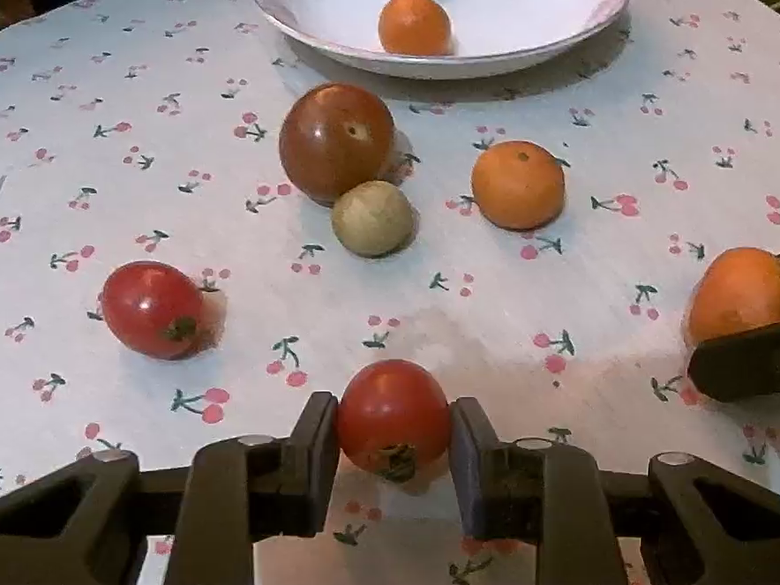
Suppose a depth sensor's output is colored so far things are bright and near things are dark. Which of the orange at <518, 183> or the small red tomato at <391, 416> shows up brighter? The orange
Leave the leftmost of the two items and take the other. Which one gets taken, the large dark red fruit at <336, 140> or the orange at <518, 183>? The orange
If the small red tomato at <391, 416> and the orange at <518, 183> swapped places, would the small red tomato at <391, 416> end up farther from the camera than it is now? Yes
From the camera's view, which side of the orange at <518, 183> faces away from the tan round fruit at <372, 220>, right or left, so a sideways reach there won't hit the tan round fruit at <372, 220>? Right
